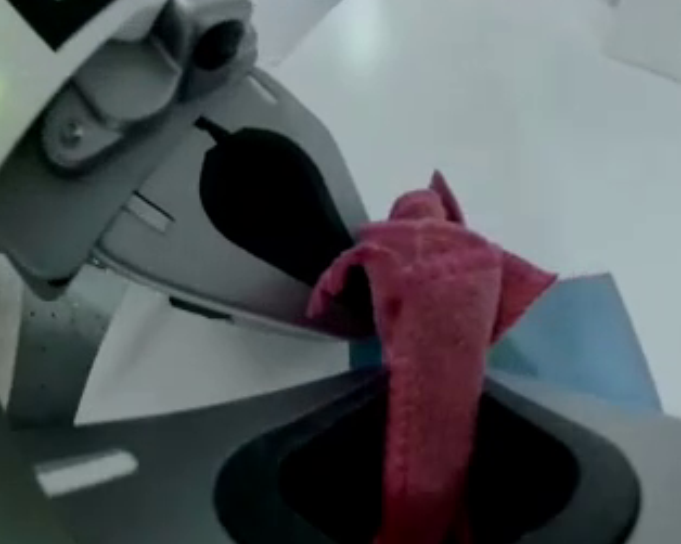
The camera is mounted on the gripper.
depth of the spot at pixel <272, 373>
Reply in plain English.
I'd estimate 154 mm.

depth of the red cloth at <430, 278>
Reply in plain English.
I'd estimate 90 mm.

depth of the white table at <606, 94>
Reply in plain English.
I'd estimate 225 mm.

